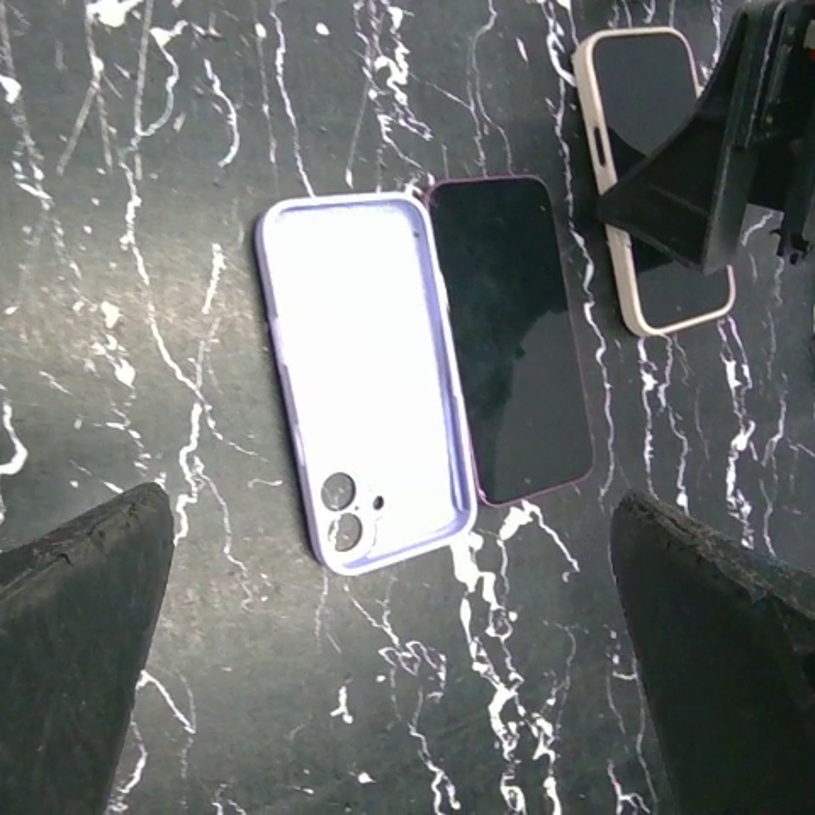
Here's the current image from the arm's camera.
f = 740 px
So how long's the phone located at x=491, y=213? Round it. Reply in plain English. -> That's around 0.14 m.
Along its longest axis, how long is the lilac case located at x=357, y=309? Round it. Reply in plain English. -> I make the lilac case located at x=357, y=309 about 0.15 m.
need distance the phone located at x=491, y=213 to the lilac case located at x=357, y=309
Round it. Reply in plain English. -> Approximately 0.08 m.
